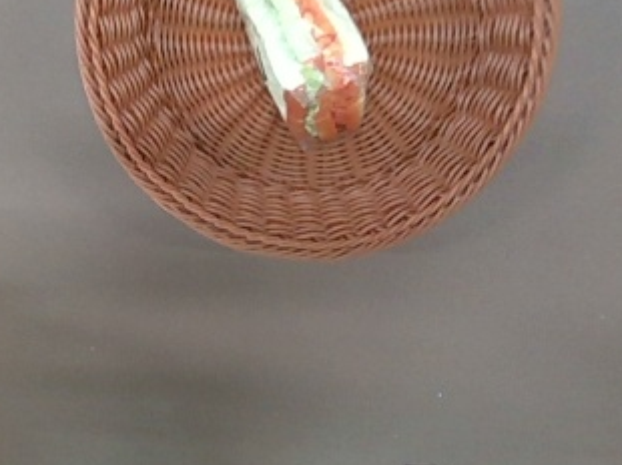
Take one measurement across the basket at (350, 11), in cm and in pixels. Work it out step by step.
Actual size ≈ 29.0 cm
Edges: (77, 11), (558, 11)
Apparent size = 558 - 77 = 481 px
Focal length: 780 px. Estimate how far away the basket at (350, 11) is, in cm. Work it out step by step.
Distance = focal length · actual size / apparent size = 780 · 29.0 / 481 = 47.0 cm
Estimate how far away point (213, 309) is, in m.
0.601
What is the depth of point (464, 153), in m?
0.504
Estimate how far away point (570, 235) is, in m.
0.556
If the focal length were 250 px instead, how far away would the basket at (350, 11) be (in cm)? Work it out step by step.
Distance = focal length · actual size / apparent size = 250 · 29.0 / 481 = 15.1 cm
